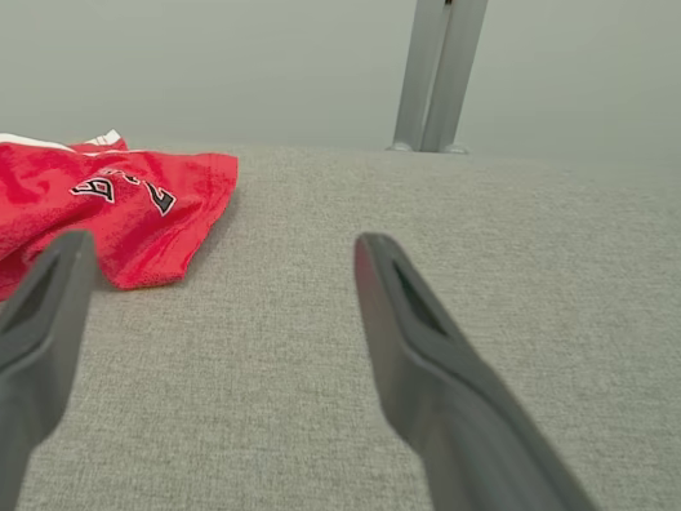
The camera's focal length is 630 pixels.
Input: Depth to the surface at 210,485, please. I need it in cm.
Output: 22.5 centimetres.
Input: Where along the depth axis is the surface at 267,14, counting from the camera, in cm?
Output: 70.5 centimetres.
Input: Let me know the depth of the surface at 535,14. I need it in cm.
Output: 75.0 centimetres.
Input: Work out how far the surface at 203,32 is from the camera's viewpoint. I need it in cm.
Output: 70.4 centimetres.
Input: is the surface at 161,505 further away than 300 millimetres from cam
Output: No.
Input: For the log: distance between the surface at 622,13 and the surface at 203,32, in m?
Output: 0.469 metres.
